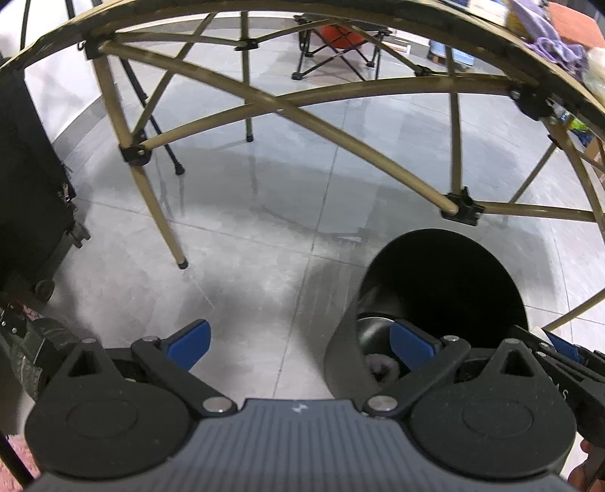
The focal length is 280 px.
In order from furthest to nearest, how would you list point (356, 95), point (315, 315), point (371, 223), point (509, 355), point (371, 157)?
point (371, 223), point (315, 315), point (371, 157), point (356, 95), point (509, 355)

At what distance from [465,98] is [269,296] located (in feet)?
4.515

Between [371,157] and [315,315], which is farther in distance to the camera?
[315,315]

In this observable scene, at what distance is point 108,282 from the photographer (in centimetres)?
51.8

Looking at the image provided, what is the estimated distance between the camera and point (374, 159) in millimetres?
235

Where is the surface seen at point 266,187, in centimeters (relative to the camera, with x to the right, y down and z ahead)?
(-8.8, -16.1, 67.5)

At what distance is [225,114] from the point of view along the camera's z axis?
0.792 ft

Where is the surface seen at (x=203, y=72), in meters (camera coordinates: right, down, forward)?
(-0.082, -0.151, 0.190)

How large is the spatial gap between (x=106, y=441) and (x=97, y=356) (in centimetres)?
4.2

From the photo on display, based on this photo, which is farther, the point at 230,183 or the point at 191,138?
the point at 191,138

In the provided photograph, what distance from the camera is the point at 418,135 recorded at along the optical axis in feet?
2.783

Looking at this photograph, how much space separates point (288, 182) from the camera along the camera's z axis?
68.5 cm

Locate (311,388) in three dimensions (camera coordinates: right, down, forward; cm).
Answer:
(1.7, 23.6, 45.4)

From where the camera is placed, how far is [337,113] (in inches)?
34.12

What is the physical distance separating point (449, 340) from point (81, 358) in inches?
5.29

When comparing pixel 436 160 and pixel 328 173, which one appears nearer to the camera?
pixel 328 173

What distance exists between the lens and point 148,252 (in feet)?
1.852

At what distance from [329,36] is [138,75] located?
0.995m

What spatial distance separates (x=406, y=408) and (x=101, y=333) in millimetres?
611

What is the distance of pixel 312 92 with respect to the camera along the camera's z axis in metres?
0.207

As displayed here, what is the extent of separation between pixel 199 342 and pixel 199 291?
0.438 m

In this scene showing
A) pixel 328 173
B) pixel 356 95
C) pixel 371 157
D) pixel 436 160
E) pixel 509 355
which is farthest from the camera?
pixel 436 160

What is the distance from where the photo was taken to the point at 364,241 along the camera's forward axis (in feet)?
2.009
